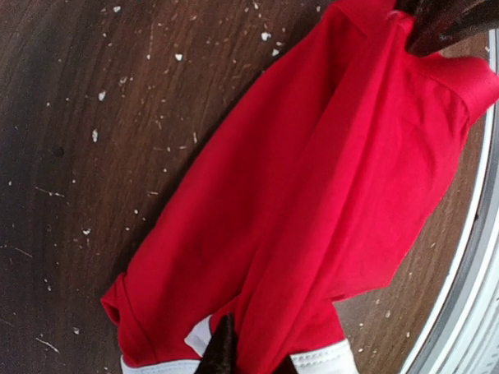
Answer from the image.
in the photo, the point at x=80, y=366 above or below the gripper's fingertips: below
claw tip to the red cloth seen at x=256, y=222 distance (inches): 1.6
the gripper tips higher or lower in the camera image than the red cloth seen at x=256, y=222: lower
